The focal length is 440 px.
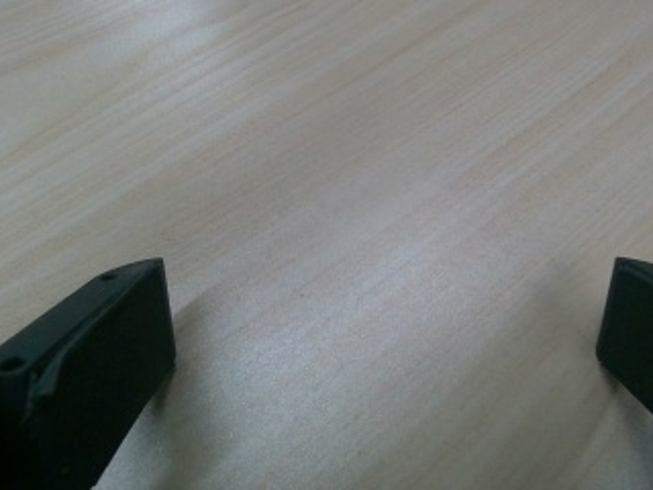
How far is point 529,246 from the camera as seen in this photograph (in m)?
0.112

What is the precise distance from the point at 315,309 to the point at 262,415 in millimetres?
26

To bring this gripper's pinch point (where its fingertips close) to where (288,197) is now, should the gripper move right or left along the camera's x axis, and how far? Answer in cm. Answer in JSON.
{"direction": "left", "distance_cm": 2.4}

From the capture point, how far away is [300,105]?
13.5 centimetres

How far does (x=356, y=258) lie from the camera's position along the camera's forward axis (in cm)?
11.2

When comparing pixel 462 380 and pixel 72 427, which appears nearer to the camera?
pixel 72 427

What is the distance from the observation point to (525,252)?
0.112 m

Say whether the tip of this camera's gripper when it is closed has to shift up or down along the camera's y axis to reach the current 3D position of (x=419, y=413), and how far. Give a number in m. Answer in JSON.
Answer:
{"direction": "down", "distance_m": 0.029}

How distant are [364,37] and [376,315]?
95 mm

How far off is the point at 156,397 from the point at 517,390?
0.264 feet

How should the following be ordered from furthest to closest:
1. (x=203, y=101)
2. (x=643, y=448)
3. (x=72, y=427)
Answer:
1. (x=203, y=101)
2. (x=643, y=448)
3. (x=72, y=427)

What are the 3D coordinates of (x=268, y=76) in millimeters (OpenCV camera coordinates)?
(-18, -53, 140)

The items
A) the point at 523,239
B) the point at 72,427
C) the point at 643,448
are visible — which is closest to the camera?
the point at 72,427

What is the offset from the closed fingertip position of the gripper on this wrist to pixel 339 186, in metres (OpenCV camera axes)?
(-0.010, -0.023, 0.009)

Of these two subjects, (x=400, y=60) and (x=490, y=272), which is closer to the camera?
(x=490, y=272)

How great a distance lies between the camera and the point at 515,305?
0.106 meters

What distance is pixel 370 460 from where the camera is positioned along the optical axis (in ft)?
0.303

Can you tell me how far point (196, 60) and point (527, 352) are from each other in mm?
129

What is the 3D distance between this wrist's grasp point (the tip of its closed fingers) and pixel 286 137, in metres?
0.049

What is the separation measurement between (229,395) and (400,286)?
0.047 m

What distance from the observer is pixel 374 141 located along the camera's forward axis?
128 millimetres

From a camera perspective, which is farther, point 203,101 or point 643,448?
point 203,101

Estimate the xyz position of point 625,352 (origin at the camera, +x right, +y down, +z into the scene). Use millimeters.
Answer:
(56, 20, 80)

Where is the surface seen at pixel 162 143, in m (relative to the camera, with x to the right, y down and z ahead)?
(-0.048, -0.029, 0.130)

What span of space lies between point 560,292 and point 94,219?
0.398 ft

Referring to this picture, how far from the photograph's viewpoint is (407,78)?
138 mm

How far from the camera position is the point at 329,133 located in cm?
13.0
